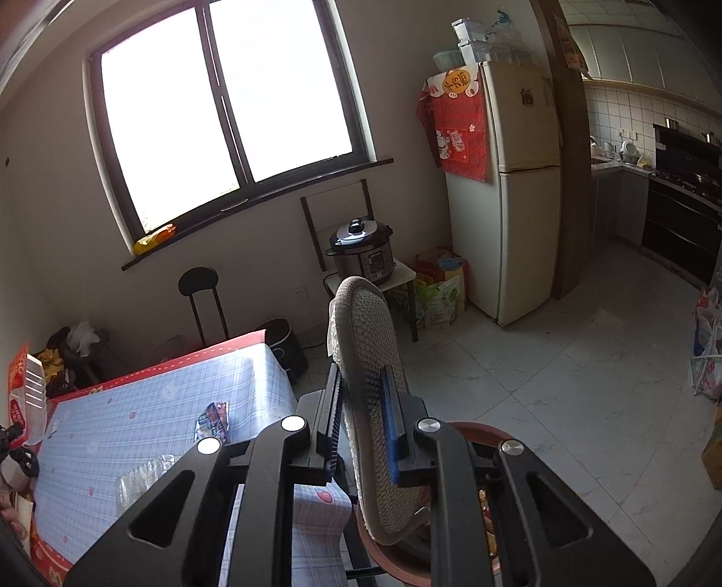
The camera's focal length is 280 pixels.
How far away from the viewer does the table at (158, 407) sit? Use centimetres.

That's 49.0cm.

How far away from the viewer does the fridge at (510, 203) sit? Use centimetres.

That's 103.8cm.

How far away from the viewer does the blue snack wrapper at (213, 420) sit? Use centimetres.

That's 41.2cm.

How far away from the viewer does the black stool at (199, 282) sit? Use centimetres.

That's 113.3cm.

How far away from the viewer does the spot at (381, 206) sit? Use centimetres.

That's 150.0cm.

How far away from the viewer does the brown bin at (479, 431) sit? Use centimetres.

That's 35.6cm.

